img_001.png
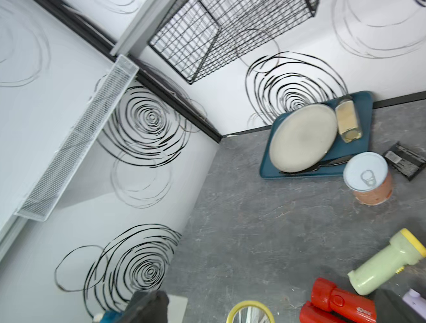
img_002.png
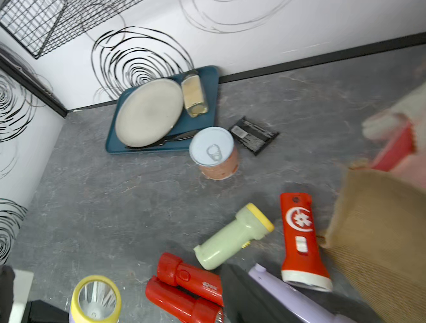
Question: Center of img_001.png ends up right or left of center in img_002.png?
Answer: left

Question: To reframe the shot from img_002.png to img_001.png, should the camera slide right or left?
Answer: left

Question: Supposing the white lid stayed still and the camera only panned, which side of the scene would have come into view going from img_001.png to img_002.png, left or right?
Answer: right

